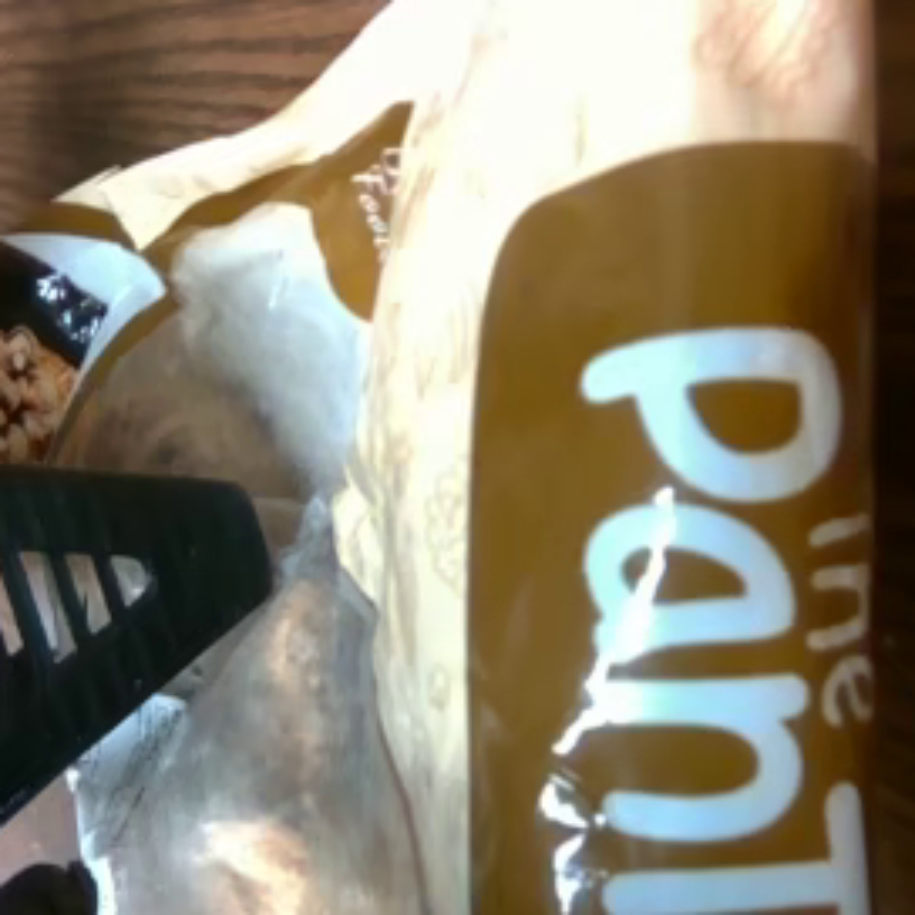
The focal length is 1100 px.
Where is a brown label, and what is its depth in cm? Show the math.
Pixel: (671, 432)
Edge pixels: (469, 644), (866, 640)
Size in the image = √((866 − 469)² + (644 − 640)²) = 397 px
Actual size ≈ 2.4 cm
Distance = focal length × actual size / size in the image = 1100 × 2.4 / 397 = 6.6 cm
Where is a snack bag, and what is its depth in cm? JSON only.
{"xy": [482, 317], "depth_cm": 7.4}
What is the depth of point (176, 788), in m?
0.14
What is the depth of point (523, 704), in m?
0.07
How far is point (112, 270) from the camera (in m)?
0.15
